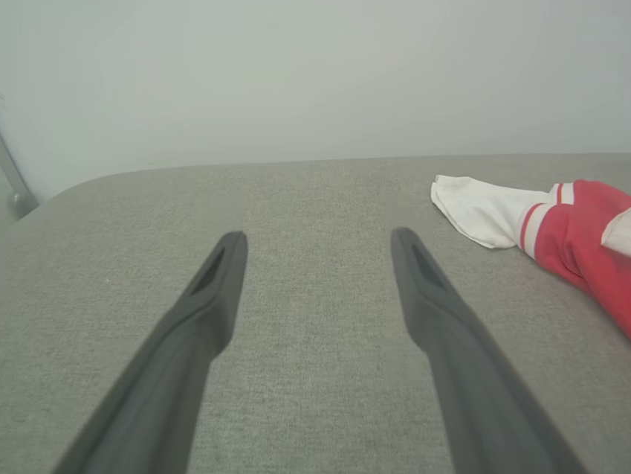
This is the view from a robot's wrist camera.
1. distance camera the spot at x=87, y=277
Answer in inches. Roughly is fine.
approx. 13in
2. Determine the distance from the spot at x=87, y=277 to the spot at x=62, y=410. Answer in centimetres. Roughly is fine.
approx. 13cm
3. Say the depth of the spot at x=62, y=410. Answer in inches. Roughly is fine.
approx. 9in
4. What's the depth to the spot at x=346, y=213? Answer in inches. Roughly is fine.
approx. 14in
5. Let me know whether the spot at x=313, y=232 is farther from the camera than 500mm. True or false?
false
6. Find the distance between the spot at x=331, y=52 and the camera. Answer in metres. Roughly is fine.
approx. 0.57m
